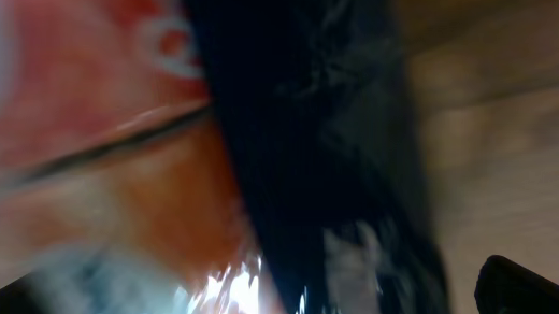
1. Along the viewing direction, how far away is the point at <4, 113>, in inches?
4.2 in
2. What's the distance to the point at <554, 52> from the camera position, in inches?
3.7 in
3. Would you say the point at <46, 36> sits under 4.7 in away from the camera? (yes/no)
yes
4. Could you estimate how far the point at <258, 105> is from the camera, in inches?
4.0 in
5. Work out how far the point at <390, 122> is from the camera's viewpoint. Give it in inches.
4.0 in
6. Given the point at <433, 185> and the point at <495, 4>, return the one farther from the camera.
the point at <433, 185>
